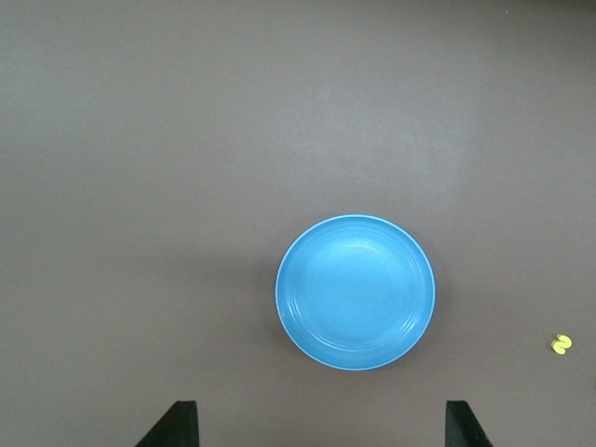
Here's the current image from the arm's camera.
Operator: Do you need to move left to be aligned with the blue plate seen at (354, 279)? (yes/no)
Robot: No
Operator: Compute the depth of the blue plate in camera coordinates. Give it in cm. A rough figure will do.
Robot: 54
